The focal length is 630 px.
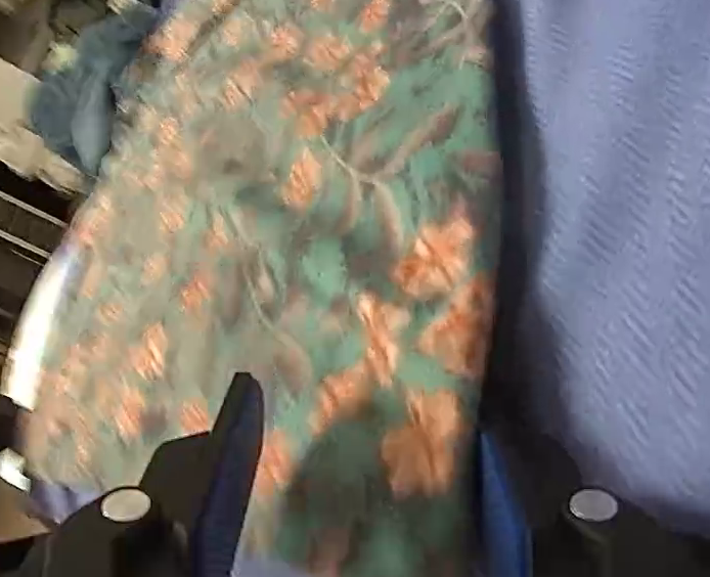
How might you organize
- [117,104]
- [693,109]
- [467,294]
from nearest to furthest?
[693,109] → [467,294] → [117,104]

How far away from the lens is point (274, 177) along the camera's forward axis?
0.22 metres

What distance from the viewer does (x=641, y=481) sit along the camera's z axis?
92 millimetres

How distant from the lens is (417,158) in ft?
0.51

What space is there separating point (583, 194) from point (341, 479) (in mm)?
78

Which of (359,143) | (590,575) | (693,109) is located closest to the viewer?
(590,575)

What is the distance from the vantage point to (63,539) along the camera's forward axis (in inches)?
2.81

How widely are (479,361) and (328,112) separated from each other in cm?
12.3

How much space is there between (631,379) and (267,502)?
93 millimetres

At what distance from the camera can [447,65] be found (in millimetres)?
163

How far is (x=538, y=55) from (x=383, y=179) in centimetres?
5.2

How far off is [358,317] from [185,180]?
19.4 cm

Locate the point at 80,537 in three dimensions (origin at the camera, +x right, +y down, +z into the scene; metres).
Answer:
(-0.036, 0.033, 0.072)

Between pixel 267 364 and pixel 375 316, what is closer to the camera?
pixel 375 316

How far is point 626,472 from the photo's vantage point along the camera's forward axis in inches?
3.72

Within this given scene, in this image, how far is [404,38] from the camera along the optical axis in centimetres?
19.0

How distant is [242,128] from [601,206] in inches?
7.57

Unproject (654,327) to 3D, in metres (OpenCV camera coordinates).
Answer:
(0.050, 0.008, 0.098)

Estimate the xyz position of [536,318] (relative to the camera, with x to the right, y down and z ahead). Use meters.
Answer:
(0.036, 0.006, 0.120)

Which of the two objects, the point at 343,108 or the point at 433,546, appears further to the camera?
the point at 343,108

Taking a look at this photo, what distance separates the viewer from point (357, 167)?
0.18m

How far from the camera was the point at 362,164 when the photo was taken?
176 mm

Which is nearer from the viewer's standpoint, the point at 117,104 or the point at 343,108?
the point at 343,108
